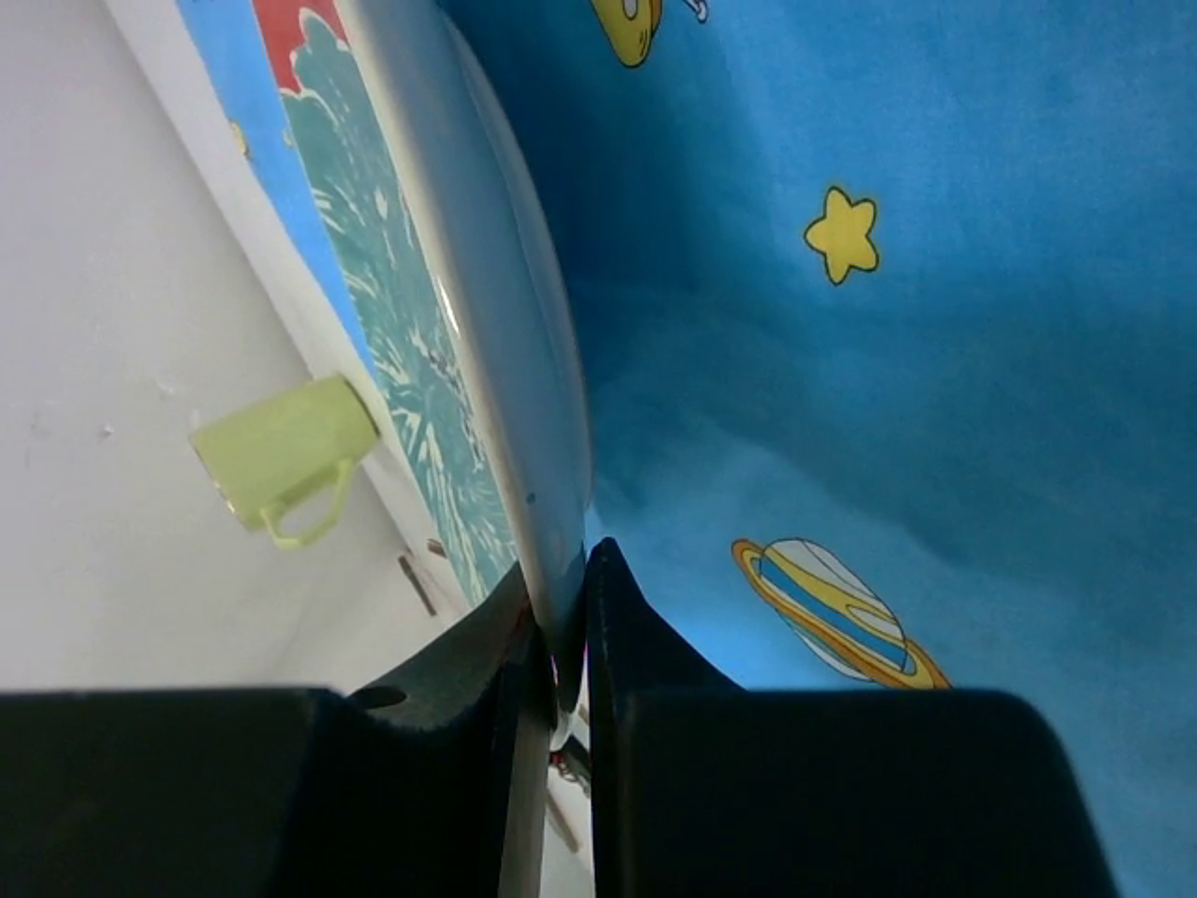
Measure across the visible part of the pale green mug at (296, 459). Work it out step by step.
True span ≈ 10.1 cm
Endpoints: (266, 399), (330, 528)
Span in pixels = √((330 - 266)² + (528 - 399)²) = 144 px
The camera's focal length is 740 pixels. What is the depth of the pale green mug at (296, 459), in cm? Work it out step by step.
Distance from the camera = focal length × true span / span in pixels = 740 × 10.1 / 144 = 51.9 cm
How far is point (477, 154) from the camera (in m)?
0.10
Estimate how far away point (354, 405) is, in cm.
53.0
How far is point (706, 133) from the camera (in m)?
0.11
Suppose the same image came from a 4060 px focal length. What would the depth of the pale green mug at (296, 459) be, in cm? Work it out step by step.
Distance from the camera = focal length × true span / span in pixels = 4060 × 10.1 / 144 = 284.8 cm
